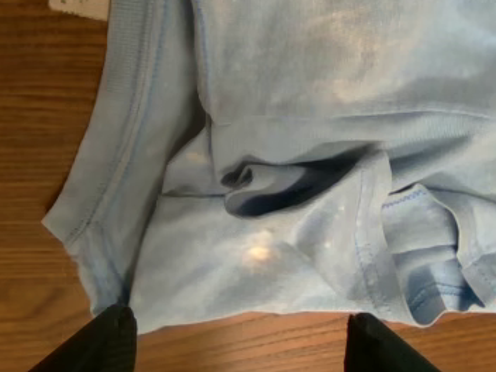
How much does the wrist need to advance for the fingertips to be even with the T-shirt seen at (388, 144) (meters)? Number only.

0.116

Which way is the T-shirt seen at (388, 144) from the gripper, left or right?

right

